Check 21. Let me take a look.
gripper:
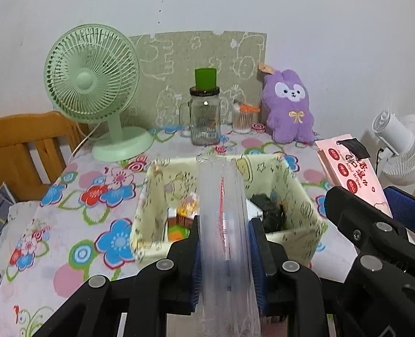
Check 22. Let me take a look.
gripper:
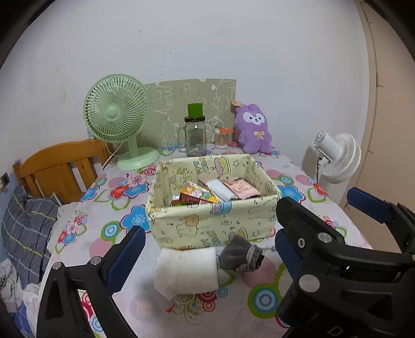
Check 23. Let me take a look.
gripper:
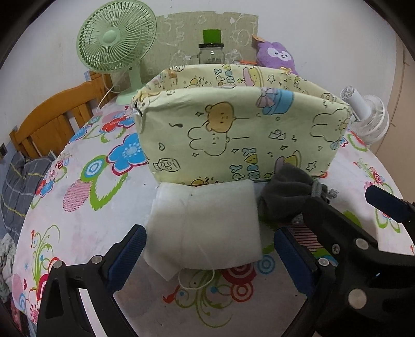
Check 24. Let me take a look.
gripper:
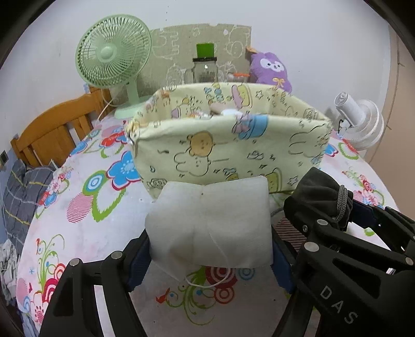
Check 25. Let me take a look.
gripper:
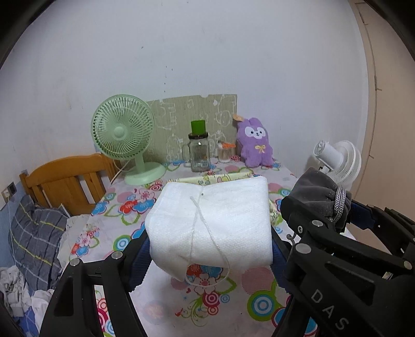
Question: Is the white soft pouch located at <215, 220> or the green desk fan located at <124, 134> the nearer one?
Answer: the white soft pouch

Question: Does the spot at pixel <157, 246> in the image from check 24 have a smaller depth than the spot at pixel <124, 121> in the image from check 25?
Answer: yes

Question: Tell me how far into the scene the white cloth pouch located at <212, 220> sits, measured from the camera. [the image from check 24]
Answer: 9.3 centimeters

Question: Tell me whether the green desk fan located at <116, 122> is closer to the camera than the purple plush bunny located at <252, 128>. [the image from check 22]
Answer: yes

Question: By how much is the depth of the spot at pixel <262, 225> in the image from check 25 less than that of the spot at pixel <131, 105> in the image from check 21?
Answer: 53.4 centimeters

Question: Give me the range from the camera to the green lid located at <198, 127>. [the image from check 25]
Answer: 52.6 centimeters

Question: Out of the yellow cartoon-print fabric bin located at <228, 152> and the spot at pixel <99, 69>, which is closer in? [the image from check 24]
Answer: the yellow cartoon-print fabric bin located at <228, 152>

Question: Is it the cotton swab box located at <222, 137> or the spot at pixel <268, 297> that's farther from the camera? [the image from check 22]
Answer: the cotton swab box located at <222, 137>

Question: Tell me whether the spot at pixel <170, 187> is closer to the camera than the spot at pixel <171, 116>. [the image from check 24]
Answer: yes

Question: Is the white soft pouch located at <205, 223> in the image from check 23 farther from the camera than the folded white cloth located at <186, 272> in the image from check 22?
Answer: no

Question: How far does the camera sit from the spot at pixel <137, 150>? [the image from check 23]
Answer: 21.0 centimeters

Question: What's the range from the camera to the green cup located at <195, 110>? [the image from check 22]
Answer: 48.6 centimeters

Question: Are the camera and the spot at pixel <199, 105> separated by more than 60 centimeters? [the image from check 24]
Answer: no

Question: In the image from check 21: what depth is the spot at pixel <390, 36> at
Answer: 50.2 centimeters

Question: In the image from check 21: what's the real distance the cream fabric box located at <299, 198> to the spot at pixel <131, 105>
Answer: 55.4 centimeters

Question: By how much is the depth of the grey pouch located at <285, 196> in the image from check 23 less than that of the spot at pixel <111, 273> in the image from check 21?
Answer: 14.6 centimeters

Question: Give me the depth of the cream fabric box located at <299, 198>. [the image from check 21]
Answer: 24.8 centimeters

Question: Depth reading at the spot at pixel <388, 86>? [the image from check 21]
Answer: 61.6 centimeters

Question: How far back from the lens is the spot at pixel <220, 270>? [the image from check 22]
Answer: 21.5 centimeters

